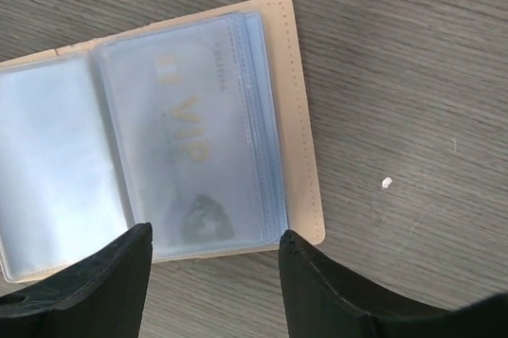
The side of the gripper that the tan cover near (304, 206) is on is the right.
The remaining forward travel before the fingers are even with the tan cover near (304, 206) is 16 mm.
